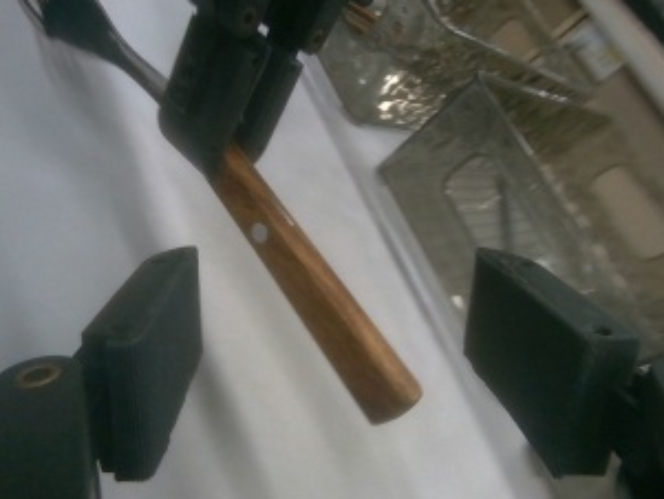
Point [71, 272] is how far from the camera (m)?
It's about 0.14 meters away.

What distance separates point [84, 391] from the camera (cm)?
Point [84, 391] sits about 7 centimeters away.

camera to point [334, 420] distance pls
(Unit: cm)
Somewhere near 18 centimeters.

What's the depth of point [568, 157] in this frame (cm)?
About 45 centimeters.

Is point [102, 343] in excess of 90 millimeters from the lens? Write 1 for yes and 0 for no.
0

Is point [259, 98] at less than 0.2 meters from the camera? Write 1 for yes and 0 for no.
1

